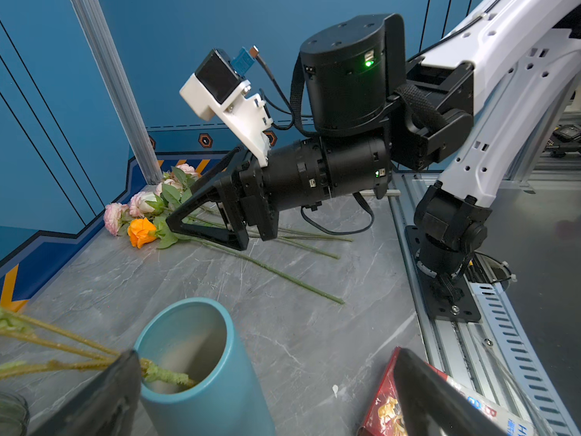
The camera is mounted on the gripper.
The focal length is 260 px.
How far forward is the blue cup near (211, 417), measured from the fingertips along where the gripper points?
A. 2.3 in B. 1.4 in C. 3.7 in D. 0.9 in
B

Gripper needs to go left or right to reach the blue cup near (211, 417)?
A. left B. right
A

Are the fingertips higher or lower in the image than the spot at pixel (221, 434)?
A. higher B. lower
A

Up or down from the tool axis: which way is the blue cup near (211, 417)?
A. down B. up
A

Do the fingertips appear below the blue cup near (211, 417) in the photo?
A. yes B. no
B

